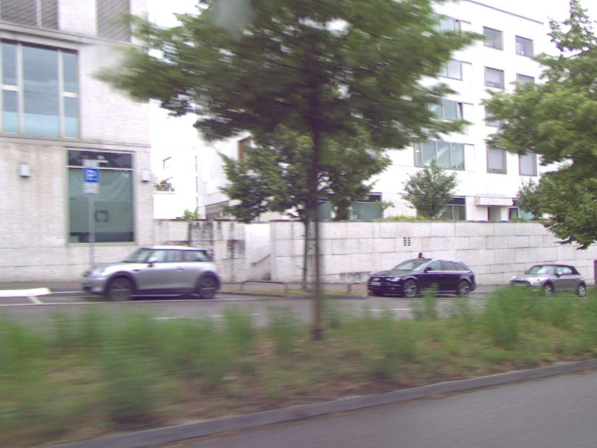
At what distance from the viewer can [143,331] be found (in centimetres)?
582

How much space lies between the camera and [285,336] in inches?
244

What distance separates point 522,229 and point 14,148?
98.5 ft

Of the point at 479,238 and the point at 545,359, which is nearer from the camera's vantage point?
the point at 545,359

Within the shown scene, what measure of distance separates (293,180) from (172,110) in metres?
10.2

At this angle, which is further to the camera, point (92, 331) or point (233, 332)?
point (233, 332)

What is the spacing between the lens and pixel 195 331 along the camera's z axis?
5.60 m

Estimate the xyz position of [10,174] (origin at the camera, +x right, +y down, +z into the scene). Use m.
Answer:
(-10.48, -1.74, 18.50)

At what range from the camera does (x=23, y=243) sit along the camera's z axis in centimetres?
1865

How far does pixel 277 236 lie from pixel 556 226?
14.8 metres

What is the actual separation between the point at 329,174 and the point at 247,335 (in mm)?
11081

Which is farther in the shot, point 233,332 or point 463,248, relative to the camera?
point 463,248

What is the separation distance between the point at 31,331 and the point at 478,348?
555cm

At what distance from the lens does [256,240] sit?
2593 centimetres

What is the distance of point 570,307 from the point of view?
9.96 meters

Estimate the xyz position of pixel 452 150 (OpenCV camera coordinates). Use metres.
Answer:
(11.36, -5.18, 40.15)

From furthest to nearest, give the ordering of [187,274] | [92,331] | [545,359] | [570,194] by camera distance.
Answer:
[570,194] > [187,274] > [545,359] > [92,331]

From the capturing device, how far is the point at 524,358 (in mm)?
6996

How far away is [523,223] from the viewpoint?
3523cm

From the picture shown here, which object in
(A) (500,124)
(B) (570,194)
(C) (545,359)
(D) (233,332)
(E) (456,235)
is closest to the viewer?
(D) (233,332)

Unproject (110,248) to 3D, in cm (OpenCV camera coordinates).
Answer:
(-750, 93, 2037)

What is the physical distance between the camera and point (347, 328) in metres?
6.98

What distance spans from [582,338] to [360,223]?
779 inches
